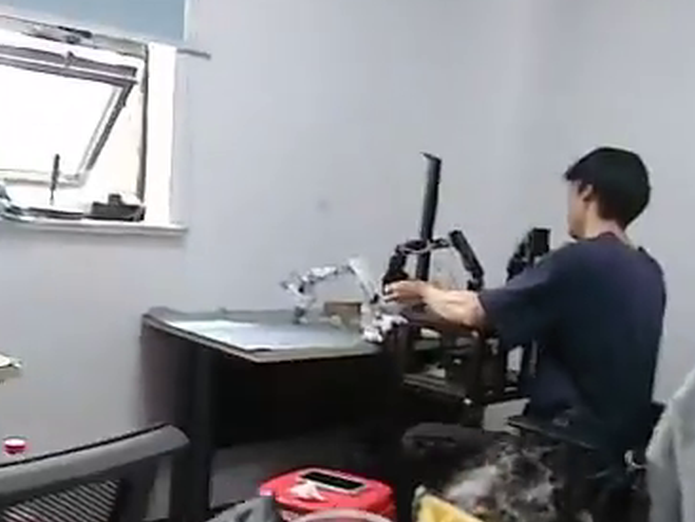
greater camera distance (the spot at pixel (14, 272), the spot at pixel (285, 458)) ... spot at pixel (285, 458)
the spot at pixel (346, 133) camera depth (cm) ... 284
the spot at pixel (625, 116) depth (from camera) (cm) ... 287
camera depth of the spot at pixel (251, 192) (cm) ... 261
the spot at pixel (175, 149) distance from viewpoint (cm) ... 244
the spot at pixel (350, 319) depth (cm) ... 251
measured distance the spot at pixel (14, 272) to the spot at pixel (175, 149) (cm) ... 57
